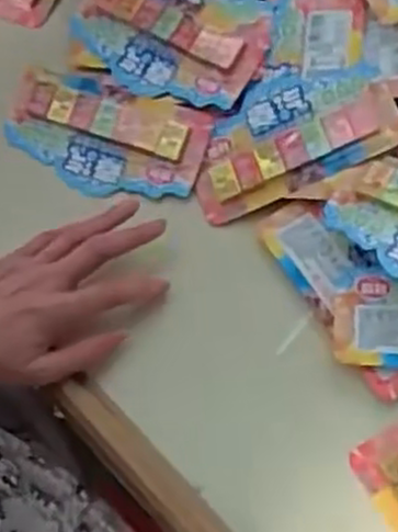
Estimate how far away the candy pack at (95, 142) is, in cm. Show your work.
Opposite edges: (14, 112), (199, 171)
Actual size ≈ 14.1 cm
Apparent size = sqrt((199 - 14)^2 + (171 - 112)^2) = 194 px
Focal length ≈ 840 px
Distance = focal length * actual size / apparent size = 840 * 14.1 / 194 = 61.1 cm
